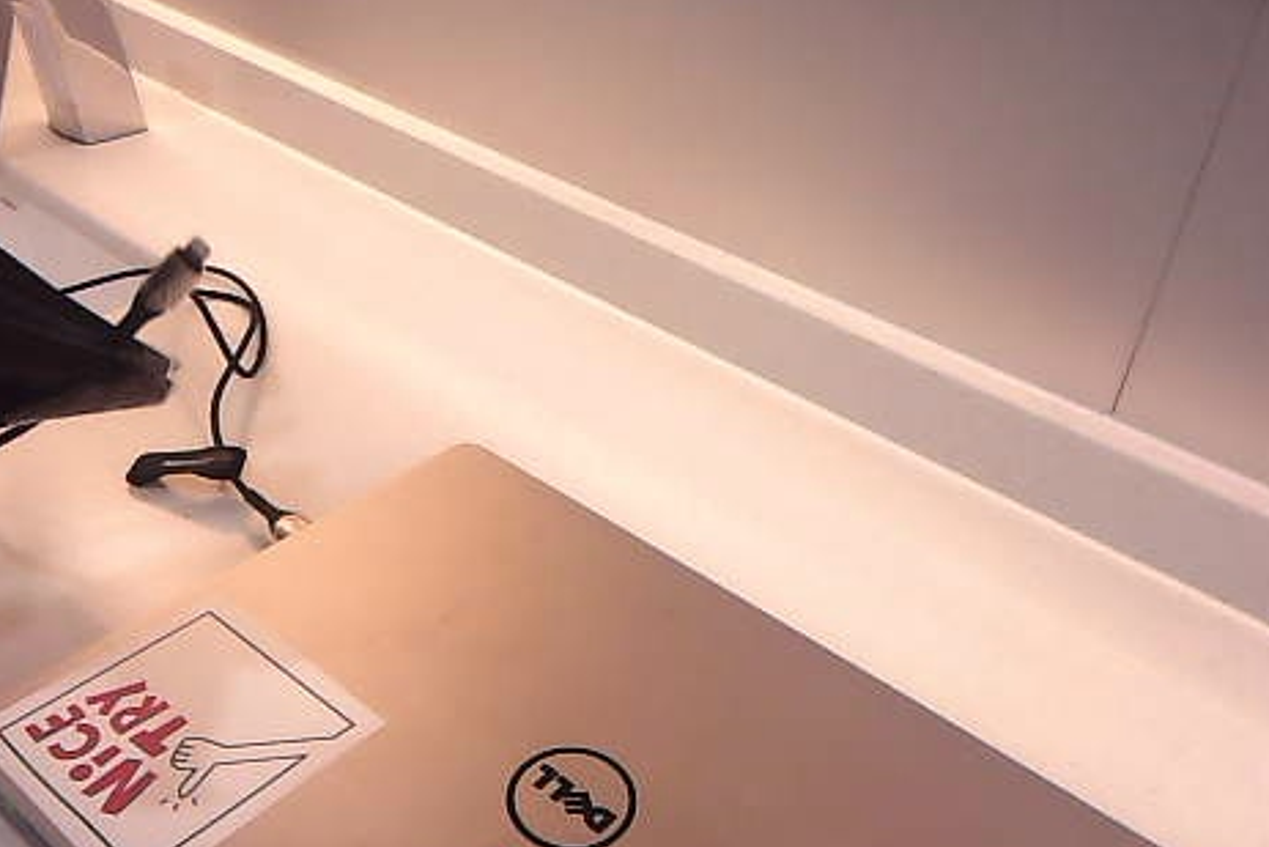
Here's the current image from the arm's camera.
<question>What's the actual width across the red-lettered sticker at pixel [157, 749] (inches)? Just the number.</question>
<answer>3.4</answer>
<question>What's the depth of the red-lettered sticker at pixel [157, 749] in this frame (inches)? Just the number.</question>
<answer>15.2</answer>
